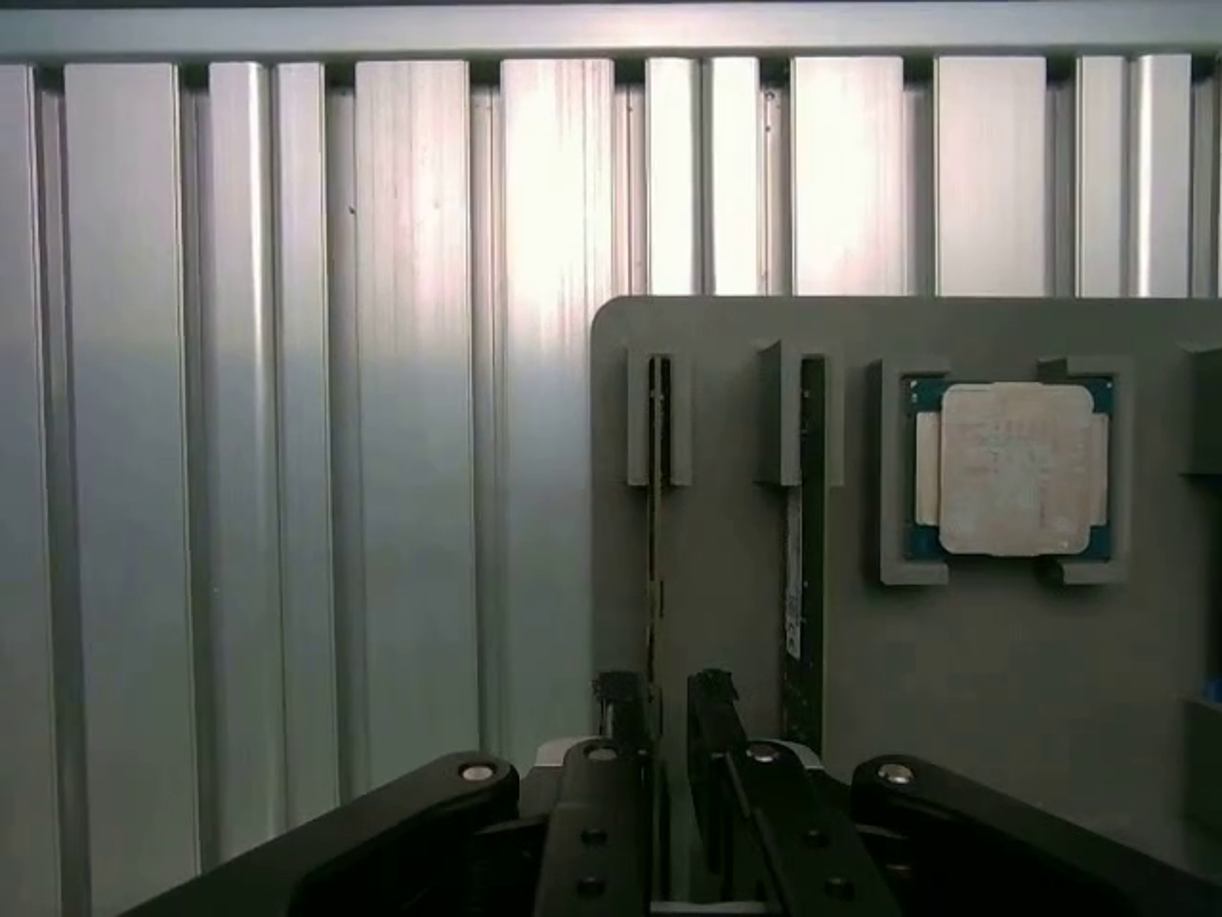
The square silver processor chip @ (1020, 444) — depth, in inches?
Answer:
7.3 inches
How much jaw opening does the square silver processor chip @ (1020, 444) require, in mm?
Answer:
42 millimetres
